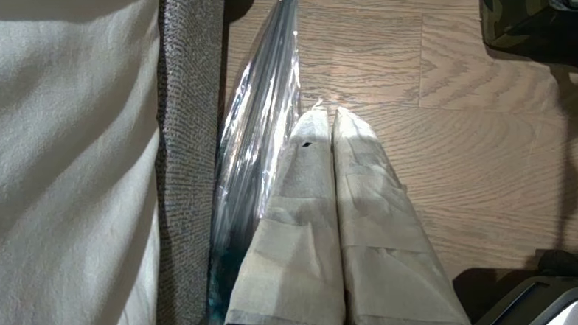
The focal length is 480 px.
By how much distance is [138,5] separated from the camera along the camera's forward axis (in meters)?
0.264

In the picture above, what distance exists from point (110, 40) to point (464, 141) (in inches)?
20.63

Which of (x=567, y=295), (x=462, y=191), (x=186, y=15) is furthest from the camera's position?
(x=462, y=191)

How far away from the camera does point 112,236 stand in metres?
0.243

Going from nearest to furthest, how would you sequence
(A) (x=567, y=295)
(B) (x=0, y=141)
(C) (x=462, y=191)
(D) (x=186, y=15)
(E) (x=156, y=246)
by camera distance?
(B) (x=0, y=141) → (E) (x=156, y=246) → (D) (x=186, y=15) → (A) (x=567, y=295) → (C) (x=462, y=191)

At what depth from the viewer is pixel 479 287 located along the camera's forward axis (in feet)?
2.078

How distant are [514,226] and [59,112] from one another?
60.4 cm

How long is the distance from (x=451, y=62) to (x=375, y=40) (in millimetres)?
107

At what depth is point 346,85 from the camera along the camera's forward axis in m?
0.646

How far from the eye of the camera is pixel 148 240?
297 millimetres

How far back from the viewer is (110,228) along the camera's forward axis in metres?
0.242

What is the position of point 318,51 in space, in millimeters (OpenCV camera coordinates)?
(38, -153, 649)

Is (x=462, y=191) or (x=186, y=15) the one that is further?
(x=462, y=191)

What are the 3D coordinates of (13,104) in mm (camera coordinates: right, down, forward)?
(-94, -20, 159)

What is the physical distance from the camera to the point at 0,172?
0.508 ft

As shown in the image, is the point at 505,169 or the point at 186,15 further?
the point at 505,169

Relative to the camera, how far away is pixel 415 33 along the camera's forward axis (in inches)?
25.52

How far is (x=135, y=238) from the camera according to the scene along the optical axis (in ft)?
0.890

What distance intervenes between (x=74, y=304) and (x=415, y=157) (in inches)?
20.13

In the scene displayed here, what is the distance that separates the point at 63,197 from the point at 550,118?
63.2cm

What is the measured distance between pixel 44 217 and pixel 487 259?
1.913ft

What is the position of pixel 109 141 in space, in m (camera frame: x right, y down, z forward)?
(-0.090, -0.011, 0.235)

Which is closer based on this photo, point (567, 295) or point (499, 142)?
point (567, 295)
